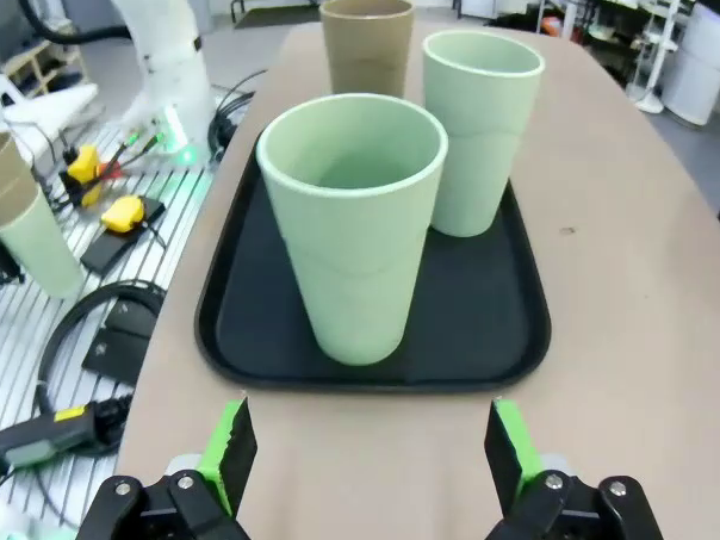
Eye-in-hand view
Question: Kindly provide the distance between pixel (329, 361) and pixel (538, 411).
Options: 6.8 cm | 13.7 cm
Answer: 13.7 cm

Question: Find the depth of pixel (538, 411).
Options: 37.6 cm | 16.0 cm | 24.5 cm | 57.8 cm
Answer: 24.5 cm

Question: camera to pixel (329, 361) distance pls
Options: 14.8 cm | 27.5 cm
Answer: 27.5 cm

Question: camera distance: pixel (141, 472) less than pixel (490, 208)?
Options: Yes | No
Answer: Yes

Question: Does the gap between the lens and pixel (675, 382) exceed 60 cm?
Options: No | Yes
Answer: No

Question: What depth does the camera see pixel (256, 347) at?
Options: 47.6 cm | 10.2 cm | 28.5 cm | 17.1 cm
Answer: 28.5 cm

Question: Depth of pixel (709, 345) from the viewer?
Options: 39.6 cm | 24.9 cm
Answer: 24.9 cm

